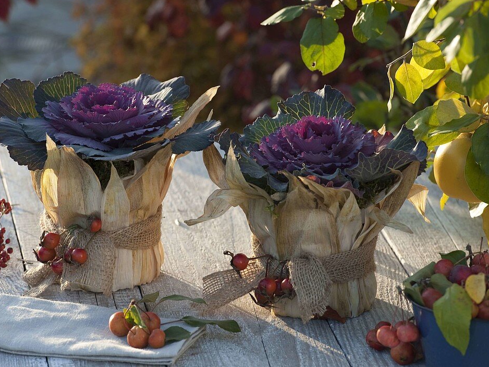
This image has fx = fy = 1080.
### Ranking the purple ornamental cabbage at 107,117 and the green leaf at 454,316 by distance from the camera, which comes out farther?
The purple ornamental cabbage

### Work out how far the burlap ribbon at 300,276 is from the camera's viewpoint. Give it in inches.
About 40.6 in

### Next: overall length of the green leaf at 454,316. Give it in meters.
About 0.060 m

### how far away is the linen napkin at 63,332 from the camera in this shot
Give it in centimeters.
About 102.8 cm

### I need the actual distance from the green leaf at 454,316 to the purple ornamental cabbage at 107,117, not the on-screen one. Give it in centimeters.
About 38.3 cm

